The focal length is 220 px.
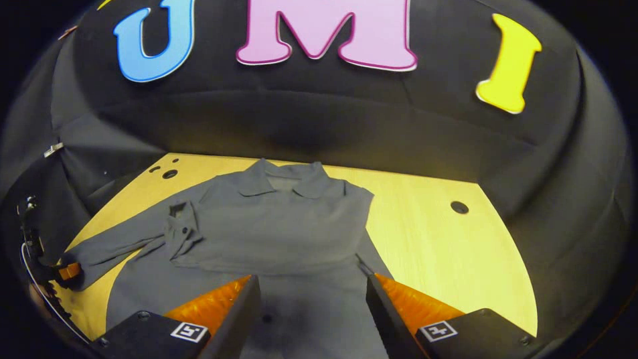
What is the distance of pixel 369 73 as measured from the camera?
14.58 inches

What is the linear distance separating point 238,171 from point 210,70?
32.7 cm

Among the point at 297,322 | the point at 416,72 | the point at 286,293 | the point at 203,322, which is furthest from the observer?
the point at 416,72

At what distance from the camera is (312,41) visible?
1.072 ft

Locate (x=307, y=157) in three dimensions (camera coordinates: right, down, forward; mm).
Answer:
(-32, -72, 602)

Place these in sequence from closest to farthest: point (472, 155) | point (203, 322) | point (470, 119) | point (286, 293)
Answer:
point (203, 322) → point (286, 293) → point (470, 119) → point (472, 155)

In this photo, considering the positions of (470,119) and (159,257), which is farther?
(470,119)

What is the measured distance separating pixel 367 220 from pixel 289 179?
0.750 feet

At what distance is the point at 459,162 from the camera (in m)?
0.516

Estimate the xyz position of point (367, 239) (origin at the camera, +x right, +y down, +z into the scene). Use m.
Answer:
(0.091, 0.125, 0.375)

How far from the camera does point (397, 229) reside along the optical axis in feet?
1.354

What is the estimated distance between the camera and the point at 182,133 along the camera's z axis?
0.576 meters

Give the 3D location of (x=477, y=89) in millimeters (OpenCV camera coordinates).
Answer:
(350, -228, 334)

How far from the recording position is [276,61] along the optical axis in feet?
1.195

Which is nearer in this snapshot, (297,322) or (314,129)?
(297,322)

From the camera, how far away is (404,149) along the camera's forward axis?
52.3 centimetres

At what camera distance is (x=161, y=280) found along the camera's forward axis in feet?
0.836

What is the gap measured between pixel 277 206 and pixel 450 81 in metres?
0.485

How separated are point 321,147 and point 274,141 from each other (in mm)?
131

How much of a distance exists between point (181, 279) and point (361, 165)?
539 mm

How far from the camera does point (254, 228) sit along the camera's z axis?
38.7cm

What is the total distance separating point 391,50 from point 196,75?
433 mm

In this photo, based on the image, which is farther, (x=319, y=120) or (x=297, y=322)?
(x=319, y=120)
